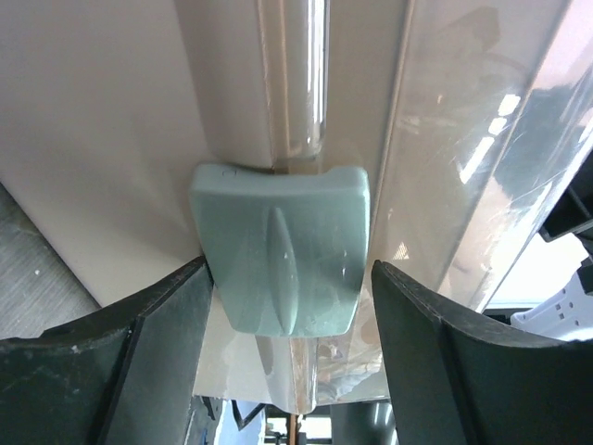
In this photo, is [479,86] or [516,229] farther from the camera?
[516,229]

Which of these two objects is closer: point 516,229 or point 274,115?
point 274,115

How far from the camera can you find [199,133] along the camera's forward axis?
109 mm

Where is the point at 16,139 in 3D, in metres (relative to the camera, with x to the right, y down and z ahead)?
(-0.089, -0.027, 0.114)

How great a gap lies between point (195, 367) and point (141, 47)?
100 millimetres

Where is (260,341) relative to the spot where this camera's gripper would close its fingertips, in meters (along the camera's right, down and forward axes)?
(-0.017, 0.047, 0.047)

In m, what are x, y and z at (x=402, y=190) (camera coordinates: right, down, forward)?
(0.035, -0.011, 0.121)

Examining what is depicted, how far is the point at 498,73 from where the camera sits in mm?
94

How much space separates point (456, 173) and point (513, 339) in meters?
0.062

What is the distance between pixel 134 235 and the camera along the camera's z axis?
0.142 meters

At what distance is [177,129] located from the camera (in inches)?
4.27

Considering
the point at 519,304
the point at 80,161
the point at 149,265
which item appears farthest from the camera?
the point at 519,304

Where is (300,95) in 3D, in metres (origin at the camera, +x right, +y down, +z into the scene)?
(0.001, -0.034, 0.095)

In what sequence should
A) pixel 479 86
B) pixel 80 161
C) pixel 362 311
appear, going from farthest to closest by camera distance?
pixel 362 311 > pixel 80 161 > pixel 479 86

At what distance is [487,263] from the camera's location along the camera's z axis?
0.152m

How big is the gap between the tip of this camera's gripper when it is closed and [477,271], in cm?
8.0

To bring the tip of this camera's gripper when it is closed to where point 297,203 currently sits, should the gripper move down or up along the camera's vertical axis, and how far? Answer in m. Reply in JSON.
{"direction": "up", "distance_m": 0.023}

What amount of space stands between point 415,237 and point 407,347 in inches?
1.95

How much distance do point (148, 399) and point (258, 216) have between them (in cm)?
5.5

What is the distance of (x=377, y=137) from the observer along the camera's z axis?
4.21 inches

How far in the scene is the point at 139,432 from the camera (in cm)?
8.3

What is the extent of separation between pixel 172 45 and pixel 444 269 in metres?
0.130

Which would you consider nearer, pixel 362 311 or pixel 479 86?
pixel 479 86

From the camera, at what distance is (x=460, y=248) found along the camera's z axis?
0.472 ft

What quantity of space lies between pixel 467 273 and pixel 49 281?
187 mm

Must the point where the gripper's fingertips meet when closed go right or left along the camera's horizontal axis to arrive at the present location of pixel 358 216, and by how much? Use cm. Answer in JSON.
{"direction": "right", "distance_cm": 2.1}

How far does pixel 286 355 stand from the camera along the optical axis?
196 millimetres
